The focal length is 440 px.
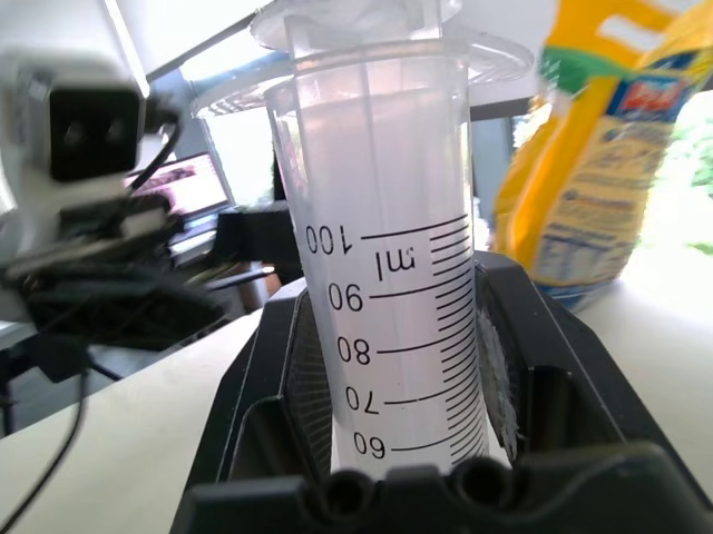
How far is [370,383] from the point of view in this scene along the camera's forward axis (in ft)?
0.263

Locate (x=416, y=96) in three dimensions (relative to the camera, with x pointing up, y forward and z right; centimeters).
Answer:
(2.7, 6.9, 1.0)

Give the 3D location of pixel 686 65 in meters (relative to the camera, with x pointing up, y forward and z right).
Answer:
(0.137, 0.299, 0.230)

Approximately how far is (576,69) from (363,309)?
33.0 centimetres

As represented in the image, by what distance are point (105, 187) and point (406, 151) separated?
139 mm

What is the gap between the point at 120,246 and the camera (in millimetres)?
160

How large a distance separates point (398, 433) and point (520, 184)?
0.321m

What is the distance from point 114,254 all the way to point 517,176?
31.4cm

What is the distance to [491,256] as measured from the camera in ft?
0.291

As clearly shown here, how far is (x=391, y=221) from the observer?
72mm

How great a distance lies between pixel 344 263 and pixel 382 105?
26 mm

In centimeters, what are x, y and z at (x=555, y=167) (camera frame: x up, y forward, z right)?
(7.4, 33.0, 15.3)

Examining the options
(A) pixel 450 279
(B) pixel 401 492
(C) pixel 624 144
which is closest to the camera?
(B) pixel 401 492

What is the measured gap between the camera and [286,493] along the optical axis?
55 millimetres

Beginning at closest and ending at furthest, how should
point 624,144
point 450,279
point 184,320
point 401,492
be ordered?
point 401,492
point 450,279
point 184,320
point 624,144

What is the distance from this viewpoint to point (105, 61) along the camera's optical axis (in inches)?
6.41

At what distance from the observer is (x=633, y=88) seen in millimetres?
285

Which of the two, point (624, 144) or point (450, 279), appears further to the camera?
point (624, 144)

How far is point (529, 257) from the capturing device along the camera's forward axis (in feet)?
1.252

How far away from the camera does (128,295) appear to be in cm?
11.9

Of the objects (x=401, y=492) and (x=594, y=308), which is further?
(x=594, y=308)

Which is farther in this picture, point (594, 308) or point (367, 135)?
point (594, 308)

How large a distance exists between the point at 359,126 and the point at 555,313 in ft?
0.140
